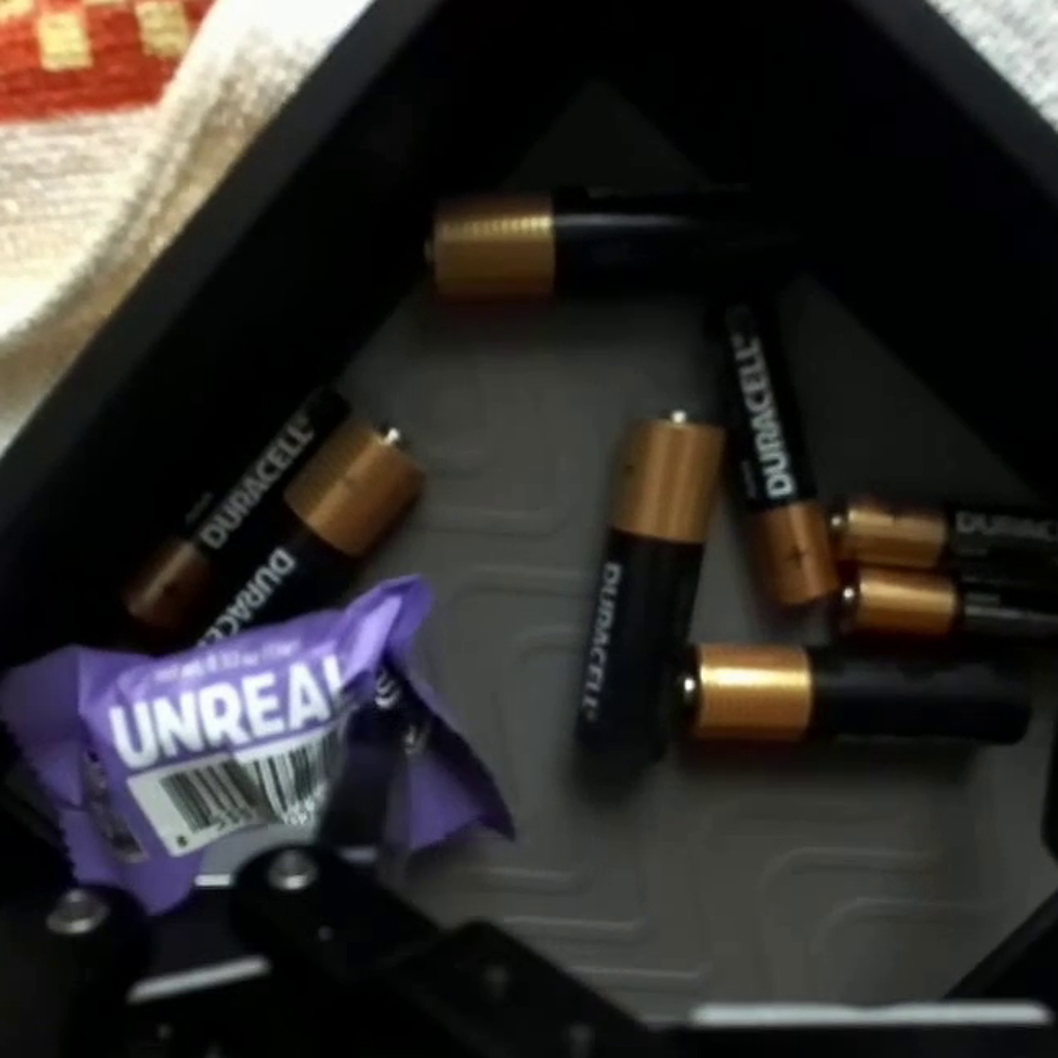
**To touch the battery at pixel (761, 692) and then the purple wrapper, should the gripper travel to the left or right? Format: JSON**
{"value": "left"}

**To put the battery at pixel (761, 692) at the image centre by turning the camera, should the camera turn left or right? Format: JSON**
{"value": "right"}

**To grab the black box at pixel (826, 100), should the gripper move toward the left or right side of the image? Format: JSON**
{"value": "right"}

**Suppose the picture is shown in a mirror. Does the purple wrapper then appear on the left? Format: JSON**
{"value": "no"}

